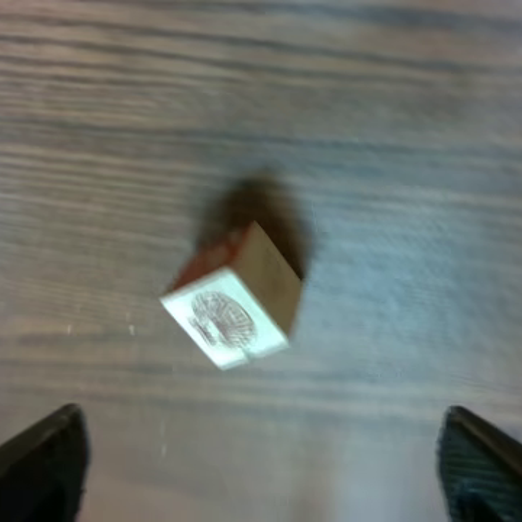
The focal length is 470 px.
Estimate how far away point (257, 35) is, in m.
0.123
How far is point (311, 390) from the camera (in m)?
0.192
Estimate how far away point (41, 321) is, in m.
0.210
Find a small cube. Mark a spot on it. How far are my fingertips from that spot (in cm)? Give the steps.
Where the fingertips would meet: pixel (260, 432), depth ≈ 9.5 cm
Small cube: pixel (231, 297), depth ≈ 13.5 cm
Forward = object depth - fingertip depth = 13.5 - 9.5 = 4.0 cm
Right of the fingertips ≈ -0.8 cm
Down from the fingertips ≈ -2.4 cm
Distance = sqrt(forward^2 + right^2 + down^2) = sqrt(4.0^2 + (-0.8)^2 + (-2.4)^2) = 4.7 cm
